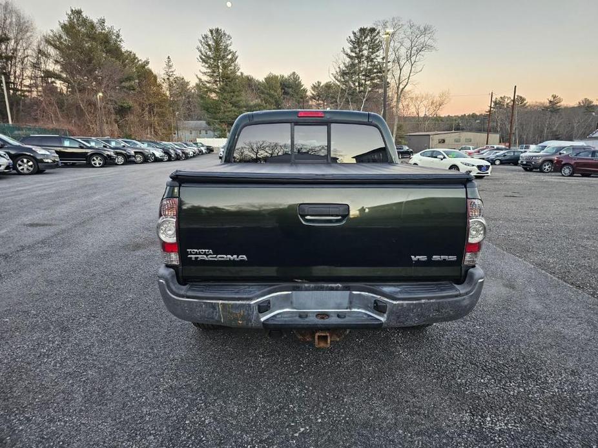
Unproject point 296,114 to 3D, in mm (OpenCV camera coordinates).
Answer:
(-32, -1220, 3670)

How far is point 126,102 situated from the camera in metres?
46.0

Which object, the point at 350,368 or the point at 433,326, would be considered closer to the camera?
the point at 350,368

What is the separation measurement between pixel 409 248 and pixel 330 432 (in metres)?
1.20

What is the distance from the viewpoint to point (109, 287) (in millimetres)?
3967

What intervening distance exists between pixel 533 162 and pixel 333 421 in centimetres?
2528

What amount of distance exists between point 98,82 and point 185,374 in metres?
51.1

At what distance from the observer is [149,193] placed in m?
11.0

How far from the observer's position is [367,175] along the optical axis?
202cm

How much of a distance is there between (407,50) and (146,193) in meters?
46.6

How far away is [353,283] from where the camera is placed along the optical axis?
2.13 metres

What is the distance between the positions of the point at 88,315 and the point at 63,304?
0.48m

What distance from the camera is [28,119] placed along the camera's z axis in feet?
142

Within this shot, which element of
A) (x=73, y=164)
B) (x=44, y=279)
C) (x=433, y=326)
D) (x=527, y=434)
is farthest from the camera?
(x=73, y=164)

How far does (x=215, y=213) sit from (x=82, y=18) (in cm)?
5601

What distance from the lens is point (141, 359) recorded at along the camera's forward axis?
2592mm

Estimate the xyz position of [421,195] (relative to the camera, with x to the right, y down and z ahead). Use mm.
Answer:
(755, -173, 2031)

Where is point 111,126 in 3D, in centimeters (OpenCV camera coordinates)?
(-2544, -1318, 4466)

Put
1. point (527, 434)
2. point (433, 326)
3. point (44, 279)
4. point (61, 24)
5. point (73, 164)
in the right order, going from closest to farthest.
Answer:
point (527, 434)
point (433, 326)
point (44, 279)
point (73, 164)
point (61, 24)

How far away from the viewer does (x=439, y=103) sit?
74438 mm

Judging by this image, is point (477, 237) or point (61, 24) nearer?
point (477, 237)

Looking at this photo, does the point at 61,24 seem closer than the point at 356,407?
No

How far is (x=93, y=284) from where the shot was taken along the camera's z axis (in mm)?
4051
